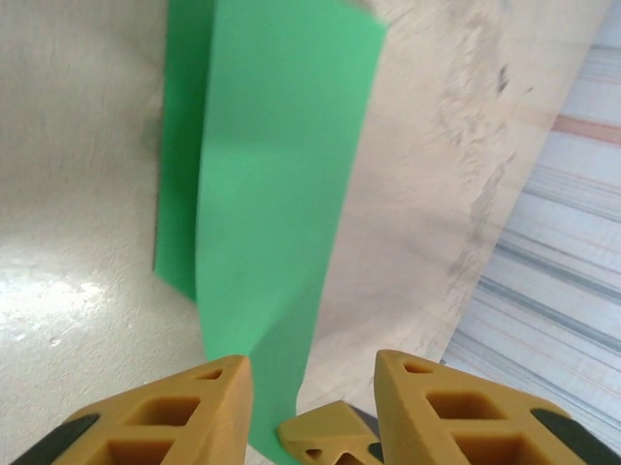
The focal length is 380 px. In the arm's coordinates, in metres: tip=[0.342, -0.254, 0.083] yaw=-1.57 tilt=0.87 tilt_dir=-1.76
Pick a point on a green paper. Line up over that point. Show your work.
Green paper: pixel (294, 62)
Going straight down, the gripper lands at: (160, 256)
Gap right in the image ~ 0.063 m
Gap up in the image ~ 0.054 m
Image right, in the arm's axes = (cos(yaw), sin(yaw)) = (cos(-1.57), sin(-1.57)) = (0.001, -1.000)
Image up, in the arm's axes = (-sin(yaw), cos(yaw)) = (1.000, 0.001)
Move = gap right * image right + gap up * image up = 0.063 * (0.001, -1.000) + 0.054 * (1.000, 0.001) = (0.054, -0.063) m
Goal = tip + move = (0.342, -0.254) + (0.054, -0.063) = (0.396, -0.317) m
Distance to move = sqrt(0.054**2 + (-0.063)**2) = 0.083 m
Lined up to begin with (within 0.02 m)? 0.083 >= 0.02, so no
